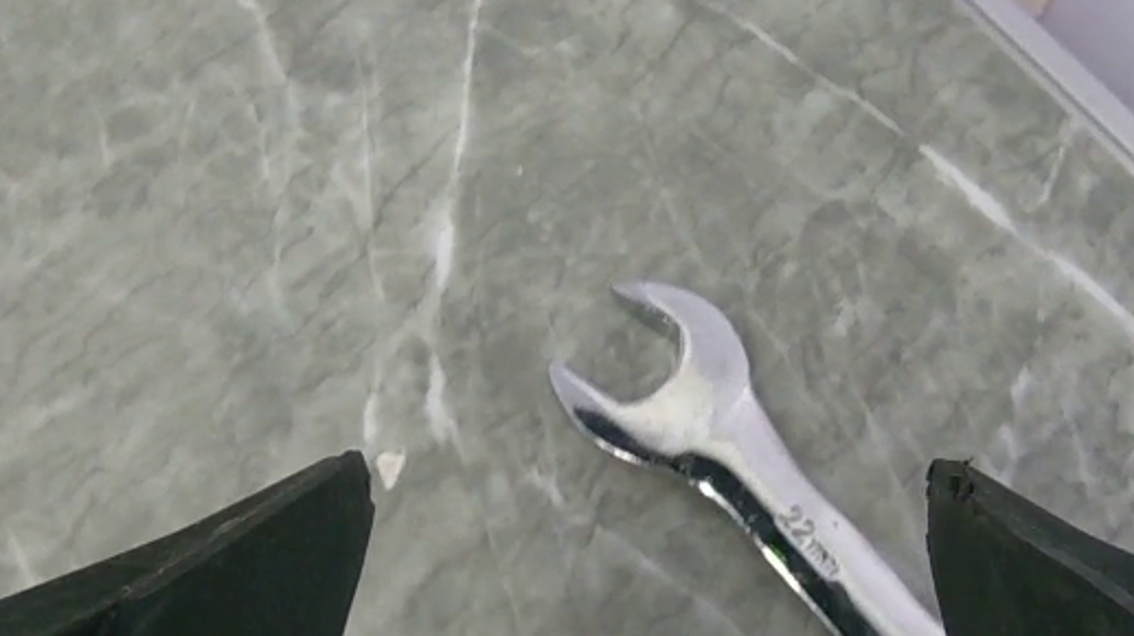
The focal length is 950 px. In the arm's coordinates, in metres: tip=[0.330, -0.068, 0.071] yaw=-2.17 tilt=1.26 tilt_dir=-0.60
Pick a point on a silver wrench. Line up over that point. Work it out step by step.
Silver wrench: at (740, 457)
Where the gripper would land: (654, 561)
Error right in the picture ≈ 0.019 m
Error up in the picture ≈ 0.022 m
Picture right, in the arm's axes = (cos(yaw), sin(yaw)) = (cos(-2.17), sin(-2.17)) = (-0.564, -0.826)
Picture up, in the arm's axes = (-sin(yaw), cos(yaw)) = (0.826, -0.564)
Move = error right × picture right + error up × picture up = 0.019 × (-0.564, -0.826) + 0.022 × (0.826, -0.564) = (0.007, -0.028) m
New position = tip + move = (0.330, -0.068) + (0.007, -0.028) = (0.337, -0.096) m
Distance to move = √(0.007² + (-0.028)²) = 0.029 m
Lined up before the move (within 0.02 m)? 0.029 ≥ 0.02, so no
